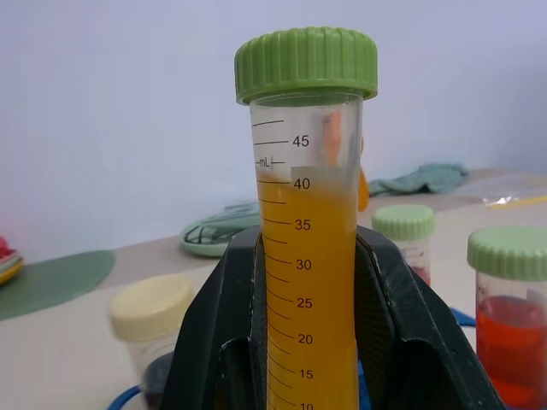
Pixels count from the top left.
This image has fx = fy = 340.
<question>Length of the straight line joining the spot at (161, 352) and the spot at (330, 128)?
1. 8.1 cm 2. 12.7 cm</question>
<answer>2.</answer>
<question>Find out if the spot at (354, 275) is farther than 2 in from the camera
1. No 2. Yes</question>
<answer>2.</answer>
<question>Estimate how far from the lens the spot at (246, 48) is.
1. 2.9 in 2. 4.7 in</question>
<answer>1.</answer>
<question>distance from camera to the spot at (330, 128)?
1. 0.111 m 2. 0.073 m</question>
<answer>2.</answer>
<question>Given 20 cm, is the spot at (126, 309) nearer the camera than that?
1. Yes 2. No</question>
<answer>1.</answer>
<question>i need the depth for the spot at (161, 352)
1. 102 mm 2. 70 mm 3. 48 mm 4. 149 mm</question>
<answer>4.</answer>
